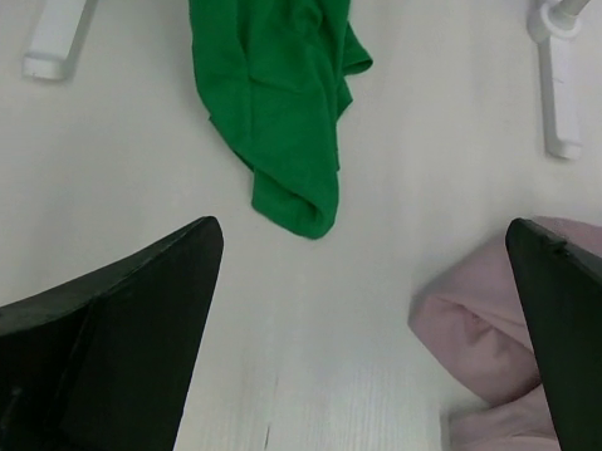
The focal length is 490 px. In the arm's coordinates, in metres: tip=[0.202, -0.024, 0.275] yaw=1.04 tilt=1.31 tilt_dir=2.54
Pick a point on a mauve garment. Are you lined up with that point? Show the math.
Mauve garment: pixel (466, 317)
Where the gripper would land if lowered straight down: (281, 334)
Gap right in the image ≈ 0.153 m
Gap up in the image ≈ 0.018 m
Image right, in the arm's axes = (cos(yaw), sin(yaw)) = (cos(1.04), sin(1.04)) = (0.506, 0.862)
Image up, in the arm's axes = (-sin(yaw), cos(yaw)) = (-0.862, 0.506)
Move = gap right × image right + gap up × image up = 0.153 × (0.506, 0.862) + 0.018 × (-0.862, 0.506) = (0.062, 0.141) m
Target = tip + move = (0.202, -0.024) + (0.062, 0.141) = (0.264, 0.117) m
Distance to move = √(0.062² + 0.141²) = 0.154 m
Lined up (within 0.02 m)? 0.154 ≥ 0.02, so no
